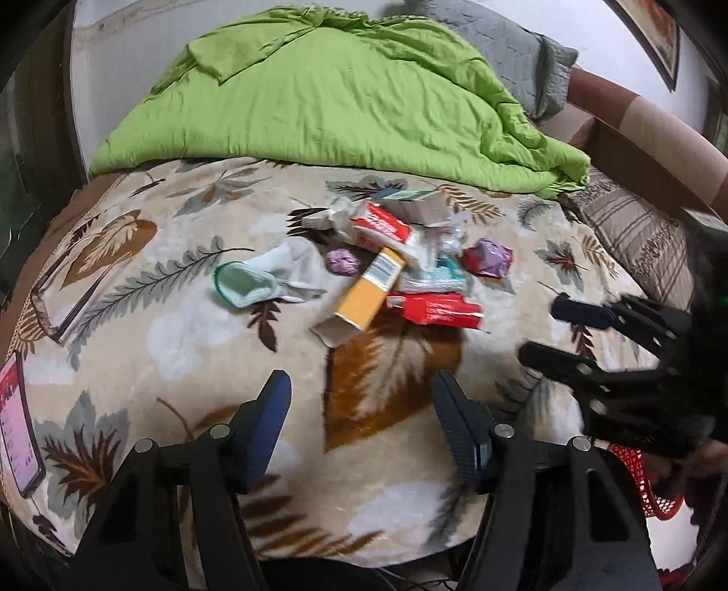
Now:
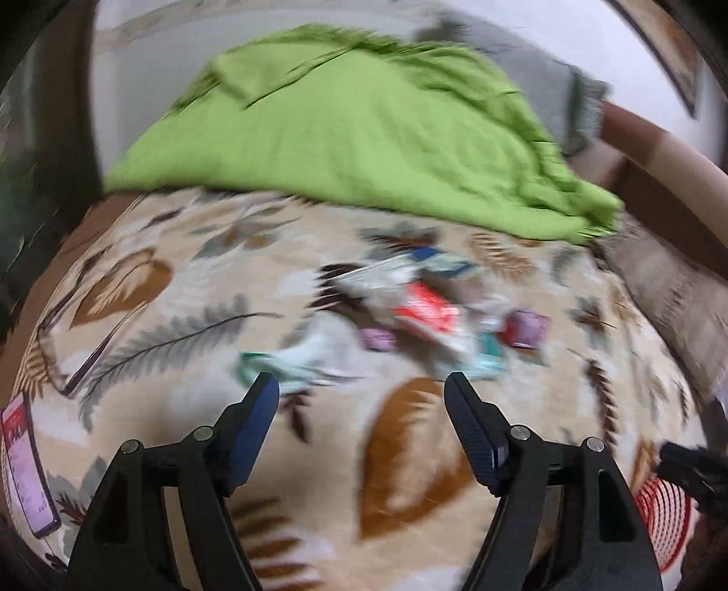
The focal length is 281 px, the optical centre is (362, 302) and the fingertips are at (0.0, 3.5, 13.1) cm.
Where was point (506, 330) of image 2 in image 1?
[469, 257]
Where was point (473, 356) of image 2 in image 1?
[433, 275]
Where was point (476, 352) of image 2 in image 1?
[437, 273]
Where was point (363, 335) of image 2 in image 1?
[329, 259]
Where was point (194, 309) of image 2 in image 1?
[175, 254]
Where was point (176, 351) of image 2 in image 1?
[159, 288]
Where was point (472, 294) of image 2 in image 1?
[430, 214]
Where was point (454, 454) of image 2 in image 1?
[419, 364]
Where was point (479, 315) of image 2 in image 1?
[439, 235]
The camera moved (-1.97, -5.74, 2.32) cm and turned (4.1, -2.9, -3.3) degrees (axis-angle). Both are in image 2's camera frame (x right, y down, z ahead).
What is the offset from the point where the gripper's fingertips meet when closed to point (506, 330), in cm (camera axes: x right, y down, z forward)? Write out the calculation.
Same point in image 1: (469, 257)
Lens distortion: too large to triangulate
Estimated depth ~ 31.3 cm
Right of the camera ~ 17.8 cm
Down from the camera ~ 3.4 cm
Offset = (right, down, depth) - fingertips = (17.8, 3.4, 31.3) - (0.0, 3.5, 13.1) = (17.8, -0.1, 18.2) cm
If I closed now, would that point be between the fingertips? no
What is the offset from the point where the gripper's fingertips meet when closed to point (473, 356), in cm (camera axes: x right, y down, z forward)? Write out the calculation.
Same point in image 1: (433, 275)
Lens distortion: too large to triangulate
Estimated depth ~ 25.0 cm
Right of the camera ~ 10.6 cm
Down from the camera ~ 5.1 cm
Offset = (right, down, depth) - fingertips = (10.6, 5.1, 25.0) - (0.0, 3.5, 13.1) = (10.6, 1.6, 11.9) cm
If I closed now, would that point be between the fingertips? no
